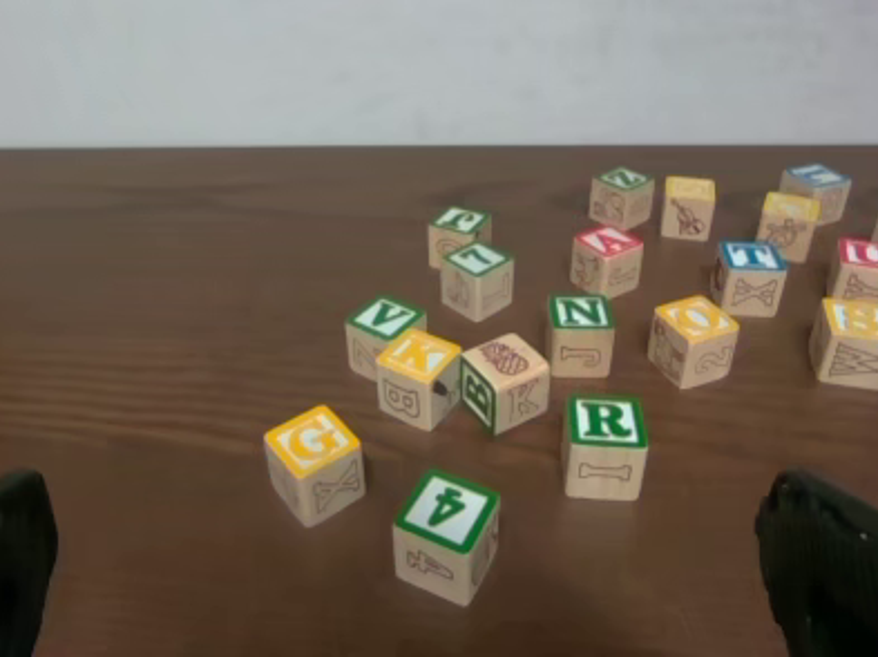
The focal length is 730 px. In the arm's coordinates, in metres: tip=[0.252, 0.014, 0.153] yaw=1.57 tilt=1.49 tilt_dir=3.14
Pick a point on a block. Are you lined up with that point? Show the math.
Block: pixel (445, 526)
Where the gripper would land if it went straight down: below the image
Gap right in the image ≈ 0.014 m
Gap up in the image ≈ 0.107 m
Image right, in the arm's axes = (cos(yaw), sin(yaw)) = (cos(1.57), sin(1.57)) = (0.001, 1.000)
Image up, in the arm's axes = (-sin(yaw), cos(yaw)) = (-1.000, 0.001)
Move = gap right × image right + gap up × image up = 0.014 × (0.001, 1.000) + 0.107 × (-1.000, 0.001) = (-0.107, 0.014) m
Target = tip + move = (0.252, 0.014) + (-0.107, 0.014) = (0.145, 0.028) m
Length of the move = √((-0.107)² + 0.014²) = 0.108 m
Lined up (within 0.02 m)? 0.108 ≥ 0.02, so no
